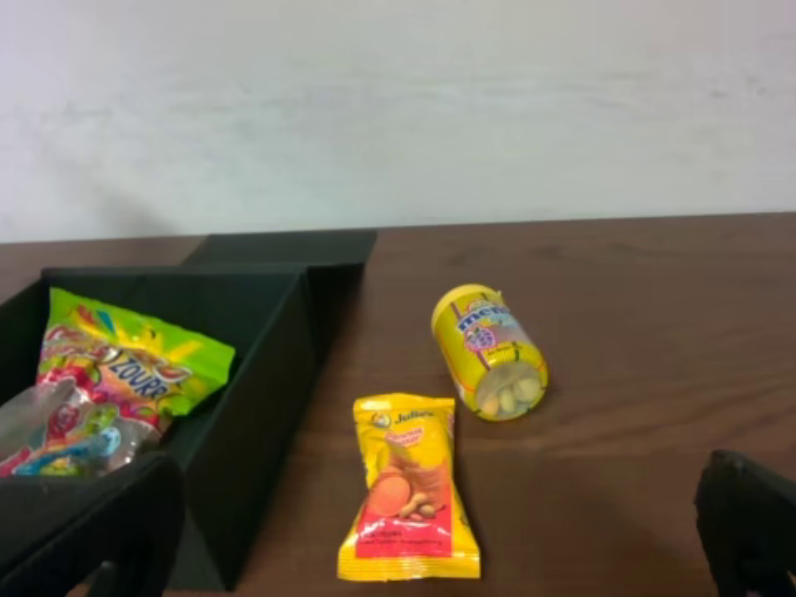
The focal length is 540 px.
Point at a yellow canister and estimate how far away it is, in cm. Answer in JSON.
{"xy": [495, 359], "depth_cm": 31.1}
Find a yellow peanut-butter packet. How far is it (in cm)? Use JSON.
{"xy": [410, 541], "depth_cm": 24.9}
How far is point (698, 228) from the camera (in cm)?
57.2
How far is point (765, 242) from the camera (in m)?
0.533
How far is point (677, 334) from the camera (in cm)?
41.2
